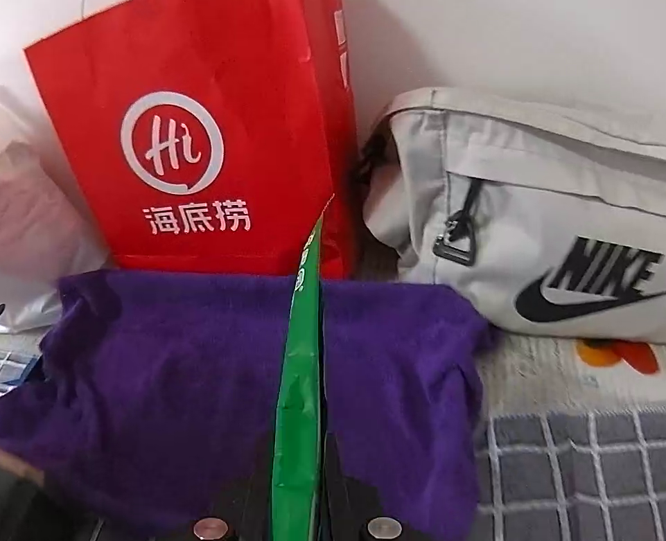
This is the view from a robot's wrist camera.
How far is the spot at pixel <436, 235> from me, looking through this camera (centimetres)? Roughly 30.8 centimetres.
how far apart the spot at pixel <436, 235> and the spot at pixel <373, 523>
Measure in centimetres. Roughly 25.5 centimetres.
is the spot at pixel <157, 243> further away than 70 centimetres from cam No.
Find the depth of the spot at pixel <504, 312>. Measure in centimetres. Roughly 30.3 centimetres.
